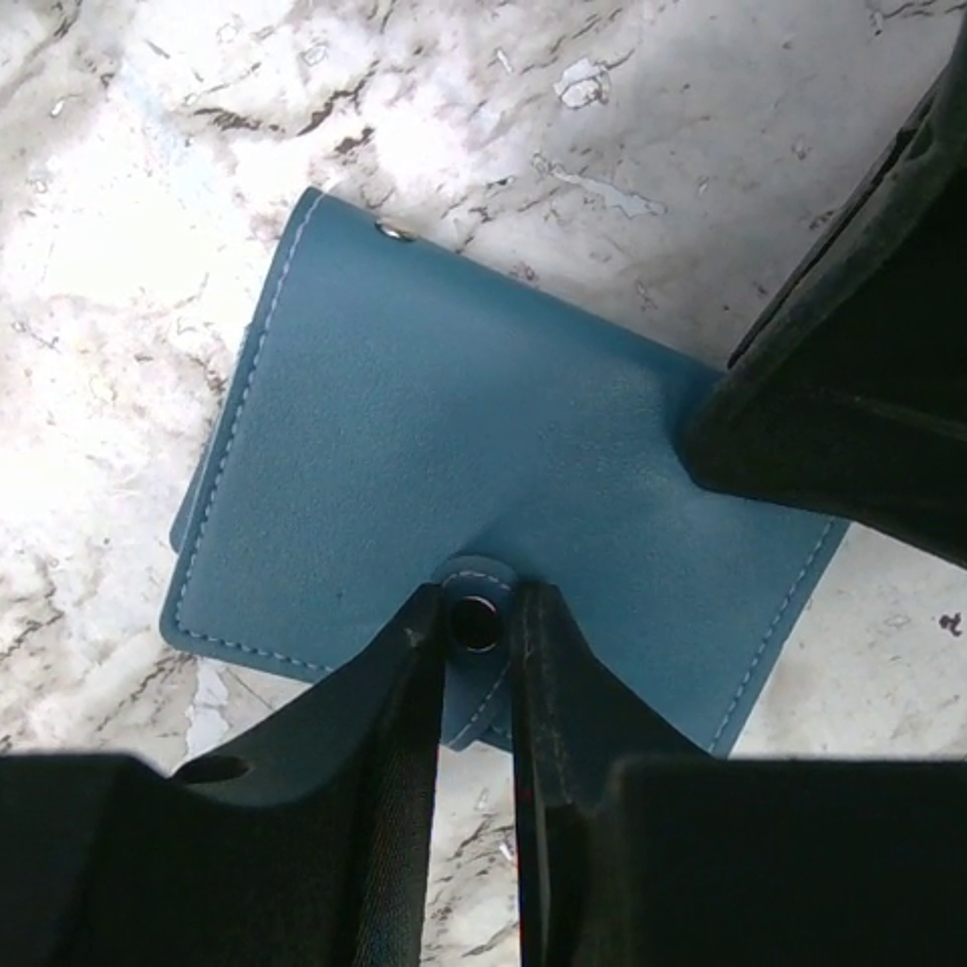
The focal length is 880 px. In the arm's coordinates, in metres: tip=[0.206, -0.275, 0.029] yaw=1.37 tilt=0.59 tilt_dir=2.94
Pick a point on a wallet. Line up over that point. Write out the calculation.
Wallet: at (442, 444)
Spot straight below the gripper: (485, 562)
Gap right in the image ≈ -0.006 m
Gap up in the image ≈ 0.027 m
Image right, in the arm's axes = (cos(yaw), sin(yaw)) = (cos(1.37), sin(1.37)) = (0.199, 0.980)
Image up, in the arm's axes = (-sin(yaw), cos(yaw)) = (-0.980, 0.199)
Move = gap right × image right + gap up × image up = -0.006 × (0.199, 0.980) + 0.027 × (-0.980, 0.199) = (-0.028, -0.001) m
New position = tip + move = (0.206, -0.275) + (-0.028, -0.001) = (0.178, -0.276) m
Length of the move = √((-0.028)² + (-0.001)²) = 0.028 m
Lined up before the move (within 0.02 m)? 0.028 ≥ 0.02, so no
